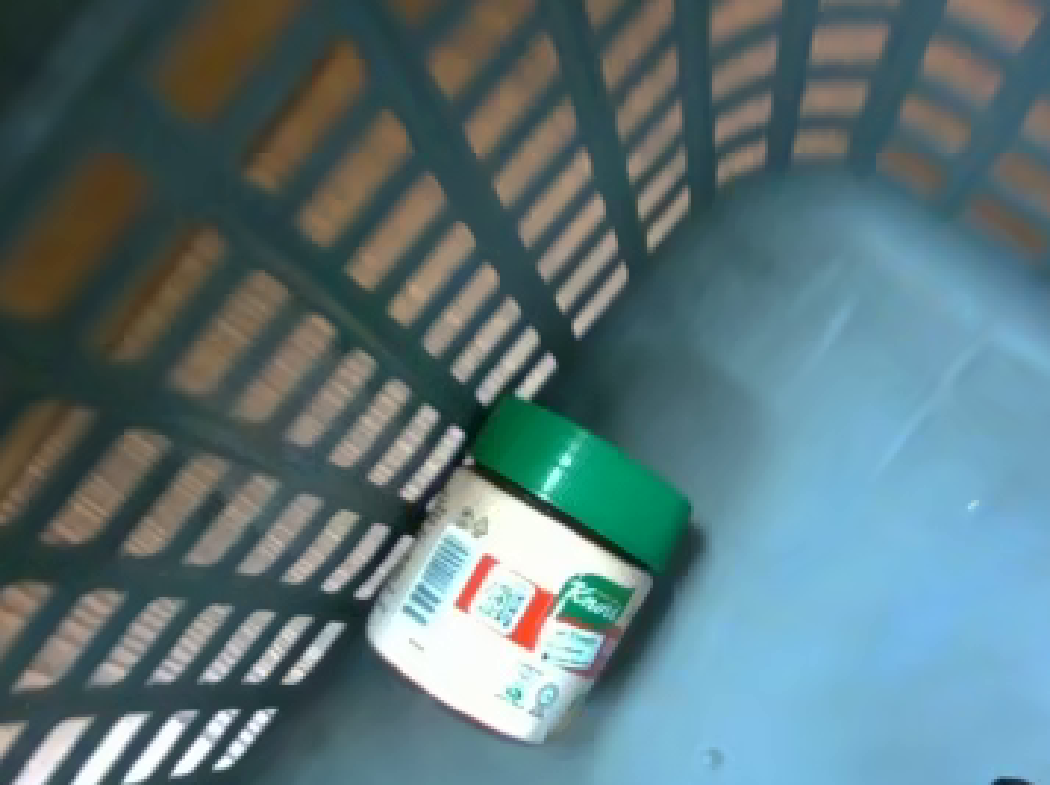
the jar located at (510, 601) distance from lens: 0.251 m
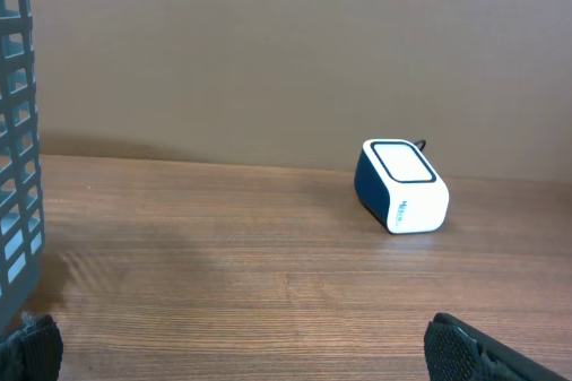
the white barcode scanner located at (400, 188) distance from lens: 0.458 m
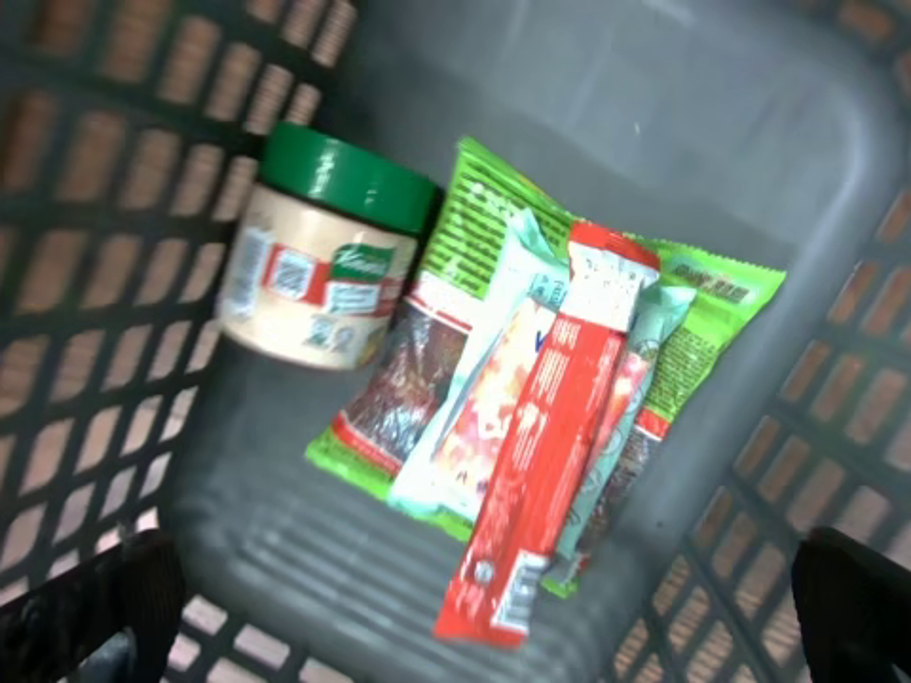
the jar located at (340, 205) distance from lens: 0.216 m
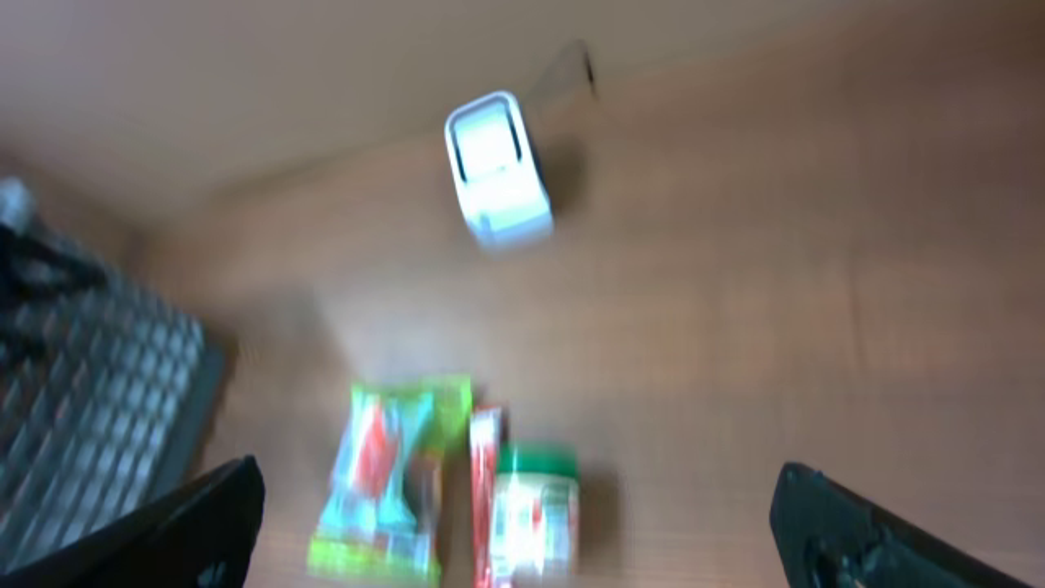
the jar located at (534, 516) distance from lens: 0.373 m
